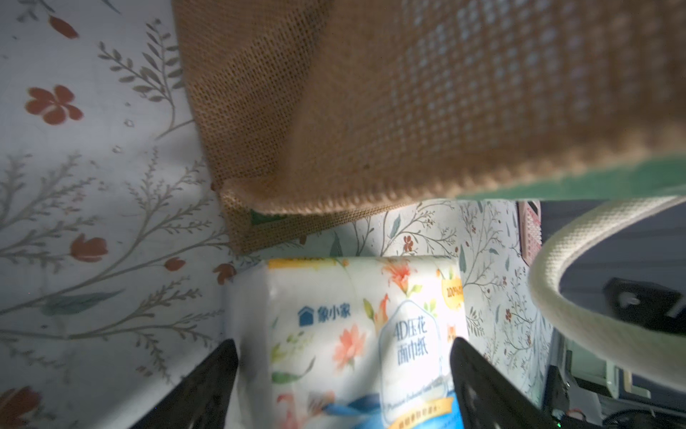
How far is the white-blue-orange pack @ (346, 334) from the end effector fingertips?
Answer: About 0.9 cm from the white-blue-orange pack @ (346, 334).
